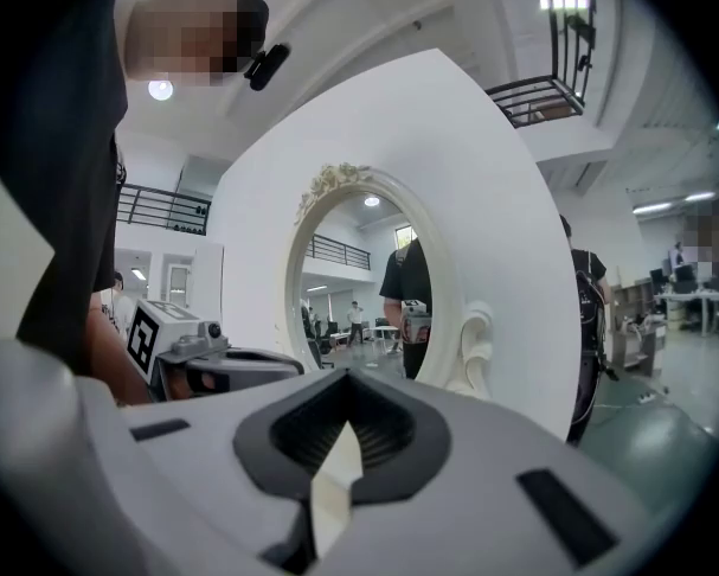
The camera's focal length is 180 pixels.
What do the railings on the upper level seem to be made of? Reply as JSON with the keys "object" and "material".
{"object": "railings", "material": "metal"}
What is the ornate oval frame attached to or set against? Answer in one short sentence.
The ornate oval frame is on a large white panel.
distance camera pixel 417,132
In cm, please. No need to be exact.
approx. 33 cm
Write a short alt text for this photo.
Fisheye view from a gripper in a bright indoor workspace
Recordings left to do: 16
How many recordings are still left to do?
16 recordings
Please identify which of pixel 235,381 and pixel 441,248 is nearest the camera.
pixel 235,381
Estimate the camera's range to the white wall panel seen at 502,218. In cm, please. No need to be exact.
approx. 25 cm
